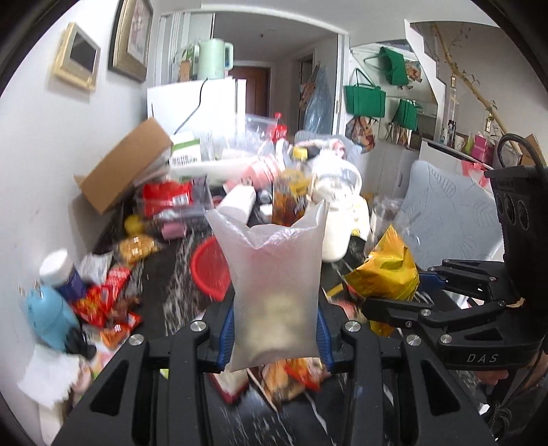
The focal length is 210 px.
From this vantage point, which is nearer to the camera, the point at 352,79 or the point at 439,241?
the point at 439,241

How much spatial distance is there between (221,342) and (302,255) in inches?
2.03

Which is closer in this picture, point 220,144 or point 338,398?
point 338,398

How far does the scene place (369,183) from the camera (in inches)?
88.46

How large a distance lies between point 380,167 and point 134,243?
8.046ft

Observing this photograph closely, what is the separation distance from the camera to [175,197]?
490 millimetres

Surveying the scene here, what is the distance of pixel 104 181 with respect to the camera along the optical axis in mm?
331

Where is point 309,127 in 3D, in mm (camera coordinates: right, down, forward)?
(388, -1116, 2017)

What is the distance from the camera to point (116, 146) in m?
0.324

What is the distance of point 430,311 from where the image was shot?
0.310ft

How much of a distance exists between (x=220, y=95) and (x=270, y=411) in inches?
44.74

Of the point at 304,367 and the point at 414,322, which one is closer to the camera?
the point at 414,322

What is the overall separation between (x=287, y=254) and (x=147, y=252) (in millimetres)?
415

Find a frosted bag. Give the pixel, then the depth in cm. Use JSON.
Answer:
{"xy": [272, 292], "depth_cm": 9.3}

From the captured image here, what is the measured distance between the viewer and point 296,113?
2768 millimetres

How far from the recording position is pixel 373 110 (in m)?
1.636

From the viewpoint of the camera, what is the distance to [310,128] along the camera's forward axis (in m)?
2.025

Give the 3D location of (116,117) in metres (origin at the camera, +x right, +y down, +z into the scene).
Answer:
(-0.603, -0.445, 0.553)
